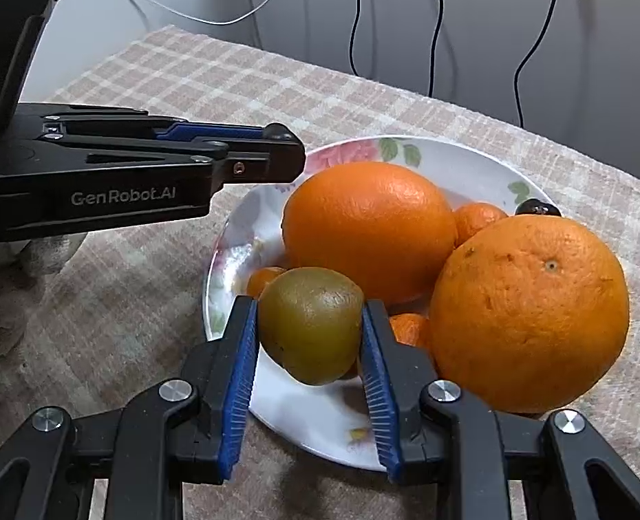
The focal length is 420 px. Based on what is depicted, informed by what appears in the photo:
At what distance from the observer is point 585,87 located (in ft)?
1.205

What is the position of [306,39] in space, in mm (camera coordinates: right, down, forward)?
(-18, -325, 567)

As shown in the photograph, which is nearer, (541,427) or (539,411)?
(541,427)

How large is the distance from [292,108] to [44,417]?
0.296m

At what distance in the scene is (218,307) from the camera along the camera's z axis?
0.182 metres

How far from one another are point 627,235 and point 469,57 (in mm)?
315

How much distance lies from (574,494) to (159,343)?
0.645 feet

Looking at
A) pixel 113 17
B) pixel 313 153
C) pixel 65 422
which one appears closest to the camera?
pixel 65 422

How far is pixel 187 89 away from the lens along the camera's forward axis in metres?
0.353

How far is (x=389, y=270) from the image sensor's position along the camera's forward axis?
6.43 inches

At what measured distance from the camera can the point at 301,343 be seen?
0.360 ft

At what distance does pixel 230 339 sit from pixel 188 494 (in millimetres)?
108

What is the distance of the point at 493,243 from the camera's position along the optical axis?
133mm

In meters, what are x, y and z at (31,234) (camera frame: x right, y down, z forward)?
(-0.076, -0.004, 0.094)

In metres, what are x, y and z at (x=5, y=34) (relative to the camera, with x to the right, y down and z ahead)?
(-0.084, -0.057, 0.078)

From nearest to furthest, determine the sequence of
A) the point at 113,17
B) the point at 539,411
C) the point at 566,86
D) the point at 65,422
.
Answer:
1. the point at 65,422
2. the point at 539,411
3. the point at 566,86
4. the point at 113,17

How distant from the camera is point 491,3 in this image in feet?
1.208

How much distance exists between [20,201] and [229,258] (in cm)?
11.8

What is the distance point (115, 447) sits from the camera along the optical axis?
0.065 m

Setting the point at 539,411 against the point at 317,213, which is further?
the point at 317,213

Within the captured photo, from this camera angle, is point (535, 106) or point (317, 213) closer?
point (317, 213)

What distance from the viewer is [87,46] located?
1.328ft

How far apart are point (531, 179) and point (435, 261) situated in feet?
0.455
